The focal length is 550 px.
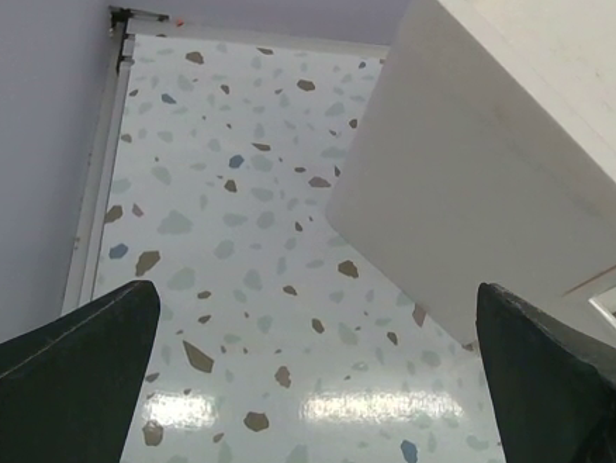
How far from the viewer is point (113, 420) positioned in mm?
123

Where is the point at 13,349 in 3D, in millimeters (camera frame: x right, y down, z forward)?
(-51, 20, 99)

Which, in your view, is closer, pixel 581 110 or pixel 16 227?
pixel 581 110

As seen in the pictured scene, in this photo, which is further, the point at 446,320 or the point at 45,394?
the point at 446,320

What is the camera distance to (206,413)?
1.410ft

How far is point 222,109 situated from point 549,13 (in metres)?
0.322

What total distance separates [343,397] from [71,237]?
276mm

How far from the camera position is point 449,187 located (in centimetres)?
34.5

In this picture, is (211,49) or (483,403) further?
(211,49)

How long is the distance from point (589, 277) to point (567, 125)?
0.104 metres

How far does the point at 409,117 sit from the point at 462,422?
0.267m

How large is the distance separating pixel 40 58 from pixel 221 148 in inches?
6.57

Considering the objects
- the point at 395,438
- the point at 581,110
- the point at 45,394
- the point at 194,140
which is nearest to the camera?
the point at 45,394

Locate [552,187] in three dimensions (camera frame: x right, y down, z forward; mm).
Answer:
(130, -23, 282)

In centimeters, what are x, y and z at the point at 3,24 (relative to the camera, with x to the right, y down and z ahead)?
(-19.5, -13.3, 35.4)

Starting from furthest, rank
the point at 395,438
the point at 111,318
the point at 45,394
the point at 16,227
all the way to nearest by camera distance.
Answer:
the point at 395,438 → the point at 16,227 → the point at 111,318 → the point at 45,394

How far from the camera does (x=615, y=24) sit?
12.48 inches

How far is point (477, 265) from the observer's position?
0.381 m

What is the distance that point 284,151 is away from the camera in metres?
0.530

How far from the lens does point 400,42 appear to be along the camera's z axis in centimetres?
29.9

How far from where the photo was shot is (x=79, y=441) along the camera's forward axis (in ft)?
0.357

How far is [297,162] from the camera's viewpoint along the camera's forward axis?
1.731 feet

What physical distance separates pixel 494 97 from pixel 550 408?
0.675 feet
